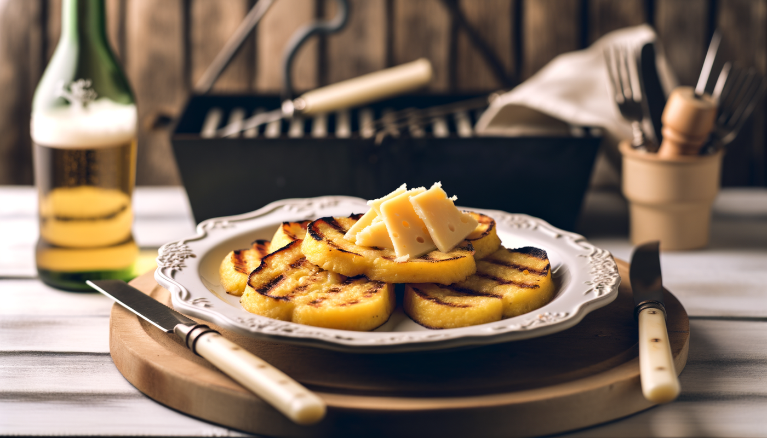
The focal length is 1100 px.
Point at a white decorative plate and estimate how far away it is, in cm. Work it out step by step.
Pixel: (400, 330)
Edge pixels: (155, 273), (615, 288)
Size in the image = sqrt((615 - 155)^2 + (288 - 273)^2) = 460 px
Actual size: about 27.8 cm
Distance from the camera = focal length * actual size / size in the image = 1100 * 27.8 / 460 = 66.5 cm
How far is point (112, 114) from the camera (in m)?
0.798
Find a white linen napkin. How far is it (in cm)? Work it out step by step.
Pixel: (571, 93)
Edge pixels: (478, 133), (662, 53)
Size in the image = sqrt((662 - 478)^2 + (133 - 53)^2) = 201 px
Actual size: about 18.6 cm
Distance from the camera = focal length * actual size / size in the image = 1100 * 18.6 / 201 = 101.8 cm
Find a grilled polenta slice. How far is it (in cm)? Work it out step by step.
Pixel: (382, 259)
Edge pixels: (304, 242), (473, 273)
Size in the image = sqrt((473 - 304)^2 + (273 - 242)^2) = 172 px
Actual size: about 10.4 cm
Distance from the camera = focal length * actual size / size in the image = 1100 * 10.4 / 172 = 66.5 cm
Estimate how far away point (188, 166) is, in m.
0.902
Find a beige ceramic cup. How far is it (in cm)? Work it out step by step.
Pixel: (669, 197)
Edge pixels: (625, 141), (703, 246)
Size in the image = sqrt((703 - 625)^2 + (246 - 141)^2) = 131 px
Actual size: about 10.7 cm
Distance from the camera = focal length * actual size / size in the image = 1100 * 10.7 / 131 = 89.8 cm
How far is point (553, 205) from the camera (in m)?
0.922
